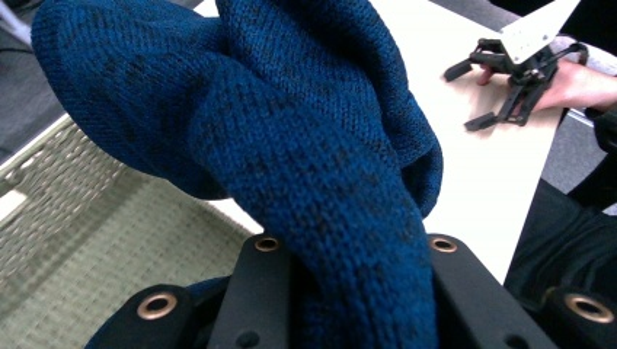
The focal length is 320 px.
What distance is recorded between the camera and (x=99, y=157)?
0.356 m

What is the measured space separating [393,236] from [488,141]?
1.551 ft

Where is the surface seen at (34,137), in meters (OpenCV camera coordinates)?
(-1.059, -0.144, 1.209)

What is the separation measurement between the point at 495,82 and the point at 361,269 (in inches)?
22.13

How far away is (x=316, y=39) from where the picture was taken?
0.086 m

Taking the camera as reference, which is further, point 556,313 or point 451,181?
point 451,181

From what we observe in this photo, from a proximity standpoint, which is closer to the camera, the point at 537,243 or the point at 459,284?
the point at 459,284

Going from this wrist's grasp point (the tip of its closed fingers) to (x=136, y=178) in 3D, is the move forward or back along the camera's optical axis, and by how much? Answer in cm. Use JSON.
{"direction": "forward", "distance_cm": 28.6}

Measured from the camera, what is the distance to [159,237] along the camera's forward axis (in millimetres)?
371

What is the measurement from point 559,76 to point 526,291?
309 millimetres

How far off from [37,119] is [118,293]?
1297 millimetres

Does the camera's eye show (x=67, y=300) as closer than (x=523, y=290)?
Yes

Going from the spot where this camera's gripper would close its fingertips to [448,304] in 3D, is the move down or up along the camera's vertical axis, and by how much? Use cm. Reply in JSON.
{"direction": "down", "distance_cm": 1.8}

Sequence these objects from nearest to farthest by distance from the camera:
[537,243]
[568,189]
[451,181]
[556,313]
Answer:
[556,313] < [451,181] < [537,243] < [568,189]

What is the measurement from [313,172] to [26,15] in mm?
2032

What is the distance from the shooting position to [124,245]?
14.39 inches

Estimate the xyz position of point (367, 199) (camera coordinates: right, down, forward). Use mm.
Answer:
(12, 5, 64)

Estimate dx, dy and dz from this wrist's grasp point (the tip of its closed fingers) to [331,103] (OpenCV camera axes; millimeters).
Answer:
(-4, -25, -33)

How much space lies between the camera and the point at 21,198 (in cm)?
31.2

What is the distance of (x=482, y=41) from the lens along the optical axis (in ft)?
1.505

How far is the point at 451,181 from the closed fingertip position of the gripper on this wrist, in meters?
0.369

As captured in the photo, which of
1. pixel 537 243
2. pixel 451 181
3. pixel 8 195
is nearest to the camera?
pixel 8 195

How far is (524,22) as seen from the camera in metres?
0.369

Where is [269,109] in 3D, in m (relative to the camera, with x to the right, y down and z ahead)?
(-0.009, -0.015, 0.071)

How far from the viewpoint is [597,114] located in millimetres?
436

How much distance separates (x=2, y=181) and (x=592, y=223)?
2.536 feet

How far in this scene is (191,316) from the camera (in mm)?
62
